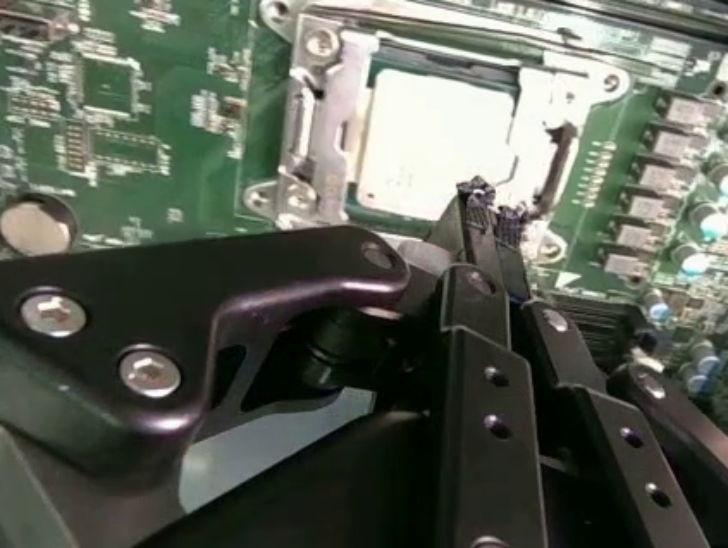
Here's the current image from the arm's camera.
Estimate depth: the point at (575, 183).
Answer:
~0.205 metres
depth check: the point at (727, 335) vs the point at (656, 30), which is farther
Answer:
the point at (727, 335)
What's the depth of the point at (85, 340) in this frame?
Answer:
~0.072 metres
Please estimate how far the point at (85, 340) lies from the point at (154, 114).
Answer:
~0.143 metres
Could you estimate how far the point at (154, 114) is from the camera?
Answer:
~0.201 metres
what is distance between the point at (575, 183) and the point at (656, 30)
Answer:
~0.049 metres
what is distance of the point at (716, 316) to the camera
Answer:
~0.229 metres
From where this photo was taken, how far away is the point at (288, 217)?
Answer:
~0.212 metres
